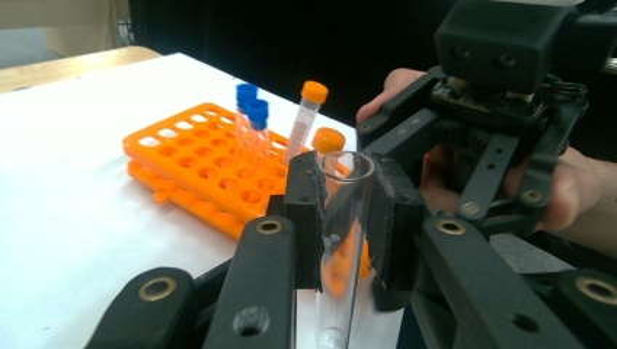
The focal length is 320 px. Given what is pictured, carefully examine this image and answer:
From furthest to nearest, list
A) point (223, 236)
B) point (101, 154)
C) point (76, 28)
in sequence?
point (76, 28)
point (101, 154)
point (223, 236)

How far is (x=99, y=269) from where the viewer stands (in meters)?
0.233

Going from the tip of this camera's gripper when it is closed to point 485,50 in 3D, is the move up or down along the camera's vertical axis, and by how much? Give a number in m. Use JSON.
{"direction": "up", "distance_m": 0.062}

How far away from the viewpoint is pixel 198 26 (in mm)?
1310

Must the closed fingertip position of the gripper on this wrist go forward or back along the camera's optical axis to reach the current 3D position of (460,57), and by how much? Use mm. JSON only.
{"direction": "forward", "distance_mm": 37}

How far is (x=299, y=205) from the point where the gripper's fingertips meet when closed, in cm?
3.7

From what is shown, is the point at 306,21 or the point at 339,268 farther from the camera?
the point at 306,21

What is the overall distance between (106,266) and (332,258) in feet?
0.719

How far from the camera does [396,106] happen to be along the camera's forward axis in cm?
17.1

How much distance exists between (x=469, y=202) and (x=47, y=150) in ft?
1.234

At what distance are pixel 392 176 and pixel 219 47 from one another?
1378 mm

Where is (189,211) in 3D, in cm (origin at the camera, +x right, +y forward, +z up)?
(-11.0, 29.6, -3.6)

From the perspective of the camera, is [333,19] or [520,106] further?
[333,19]

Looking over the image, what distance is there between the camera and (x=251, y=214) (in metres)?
0.249

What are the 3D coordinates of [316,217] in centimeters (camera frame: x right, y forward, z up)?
(0.2, 7.8, -1.1)

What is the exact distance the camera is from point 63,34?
1.643 m

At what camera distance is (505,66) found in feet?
0.462

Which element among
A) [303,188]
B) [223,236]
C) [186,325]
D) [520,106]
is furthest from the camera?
[223,236]

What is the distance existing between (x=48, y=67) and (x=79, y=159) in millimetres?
265

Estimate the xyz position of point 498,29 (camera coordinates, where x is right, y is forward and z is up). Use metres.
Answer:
(0.082, 0.134, 0.062)

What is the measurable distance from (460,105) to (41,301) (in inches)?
11.16

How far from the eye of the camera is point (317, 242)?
0.270 feet

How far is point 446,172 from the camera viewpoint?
0.202 metres

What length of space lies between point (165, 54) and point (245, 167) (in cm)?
128.7

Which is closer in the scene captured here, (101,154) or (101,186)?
(101,186)

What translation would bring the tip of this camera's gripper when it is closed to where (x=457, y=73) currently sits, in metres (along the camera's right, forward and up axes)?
(0.066, 0.047, 0.058)

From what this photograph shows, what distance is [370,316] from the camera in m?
0.256
